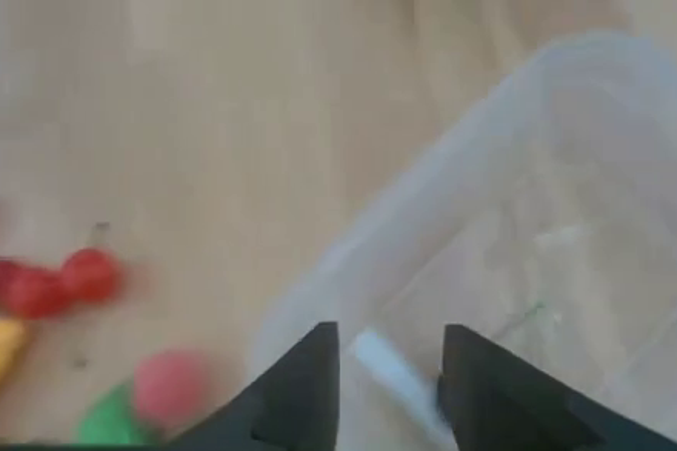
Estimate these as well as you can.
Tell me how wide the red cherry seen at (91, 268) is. 1.0 in
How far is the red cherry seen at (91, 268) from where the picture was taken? 8.7 in
